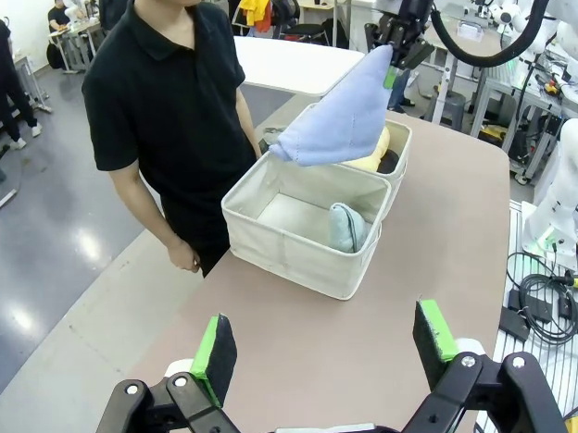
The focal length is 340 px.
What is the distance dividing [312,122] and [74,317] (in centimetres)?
170.9

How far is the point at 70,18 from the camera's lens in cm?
323.1

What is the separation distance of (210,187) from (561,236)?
1.060 metres

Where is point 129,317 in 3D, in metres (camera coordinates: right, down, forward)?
(-0.808, 0.511, 1.516)

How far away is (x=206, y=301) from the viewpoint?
629 mm

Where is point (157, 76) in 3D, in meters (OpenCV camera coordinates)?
(-0.251, -0.269, 0.570)

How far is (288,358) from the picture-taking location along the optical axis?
0.551 metres

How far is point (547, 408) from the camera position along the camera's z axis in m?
0.060

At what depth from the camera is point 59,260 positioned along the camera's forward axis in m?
1.767

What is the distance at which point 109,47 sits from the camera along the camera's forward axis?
0.520 meters

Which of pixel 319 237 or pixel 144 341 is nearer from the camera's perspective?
pixel 319 237

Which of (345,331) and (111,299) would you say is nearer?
(345,331)

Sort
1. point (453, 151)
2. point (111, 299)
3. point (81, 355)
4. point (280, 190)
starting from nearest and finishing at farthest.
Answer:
point (280, 190) → point (453, 151) → point (81, 355) → point (111, 299)

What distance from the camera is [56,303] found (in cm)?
156.4

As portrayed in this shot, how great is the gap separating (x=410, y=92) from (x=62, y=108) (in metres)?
3.907

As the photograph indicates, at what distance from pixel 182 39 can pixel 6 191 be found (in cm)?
287.2

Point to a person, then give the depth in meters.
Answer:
(169, 97), 0.607 meters

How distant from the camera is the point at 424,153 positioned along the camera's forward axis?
3.103 ft
